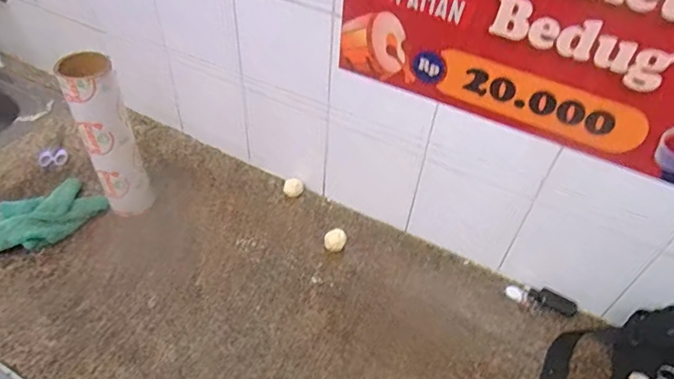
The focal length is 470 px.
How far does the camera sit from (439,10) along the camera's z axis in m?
0.702

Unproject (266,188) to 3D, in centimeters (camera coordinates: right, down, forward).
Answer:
(-16.0, 0.3, 108.0)

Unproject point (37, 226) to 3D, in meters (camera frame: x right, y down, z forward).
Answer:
(-0.584, 0.076, 0.922)

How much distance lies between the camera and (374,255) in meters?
0.951

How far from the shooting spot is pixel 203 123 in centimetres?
124.5

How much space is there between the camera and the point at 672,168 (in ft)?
2.173

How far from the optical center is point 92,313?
823 mm

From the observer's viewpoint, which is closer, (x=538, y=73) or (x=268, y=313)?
(x=538, y=73)

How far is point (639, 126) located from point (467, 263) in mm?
400

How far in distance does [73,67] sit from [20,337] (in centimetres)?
46.1

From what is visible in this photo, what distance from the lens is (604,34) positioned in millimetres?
615

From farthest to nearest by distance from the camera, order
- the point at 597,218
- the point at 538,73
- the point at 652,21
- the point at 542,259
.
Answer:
the point at 542,259 > the point at 597,218 > the point at 538,73 > the point at 652,21

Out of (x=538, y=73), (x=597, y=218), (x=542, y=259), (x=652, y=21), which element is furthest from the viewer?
(x=542, y=259)

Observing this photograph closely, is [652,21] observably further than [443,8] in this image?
No

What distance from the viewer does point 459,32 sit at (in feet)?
2.324

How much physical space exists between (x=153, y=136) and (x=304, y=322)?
2.116 ft

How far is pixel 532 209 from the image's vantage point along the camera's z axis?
0.817 metres

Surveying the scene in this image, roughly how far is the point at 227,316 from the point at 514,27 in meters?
0.637

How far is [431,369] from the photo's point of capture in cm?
77.2

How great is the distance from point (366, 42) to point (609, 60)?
13.74 inches

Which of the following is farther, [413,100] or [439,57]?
[413,100]

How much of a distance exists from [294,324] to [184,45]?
2.207 ft

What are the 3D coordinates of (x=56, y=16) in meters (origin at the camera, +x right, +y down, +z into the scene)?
(-0.774, -0.467, 1.366)
